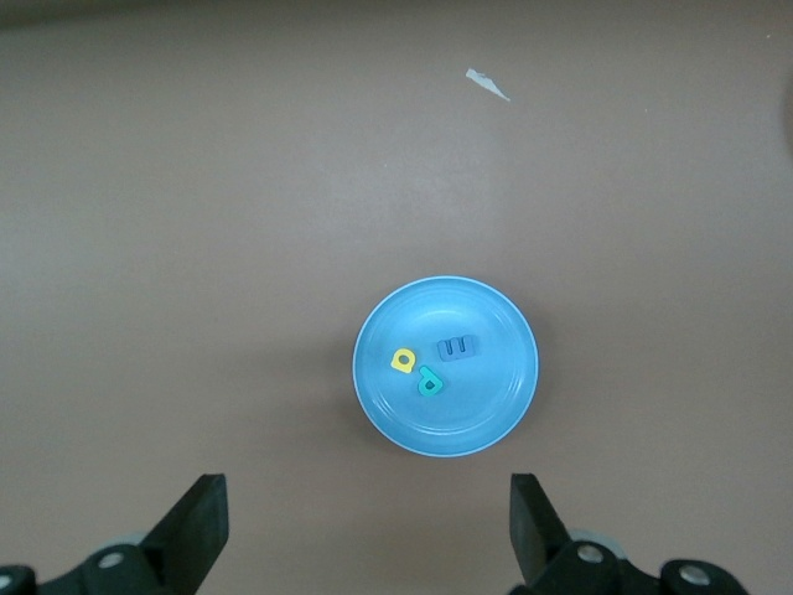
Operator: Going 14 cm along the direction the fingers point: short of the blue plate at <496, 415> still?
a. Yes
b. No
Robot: a
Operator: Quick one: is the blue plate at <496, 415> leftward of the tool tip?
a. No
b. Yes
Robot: a
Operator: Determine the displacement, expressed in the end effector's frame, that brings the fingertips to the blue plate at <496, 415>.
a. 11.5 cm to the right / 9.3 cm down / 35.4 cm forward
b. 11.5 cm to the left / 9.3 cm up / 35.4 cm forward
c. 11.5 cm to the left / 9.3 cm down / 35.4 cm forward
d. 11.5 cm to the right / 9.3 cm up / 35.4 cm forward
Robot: a
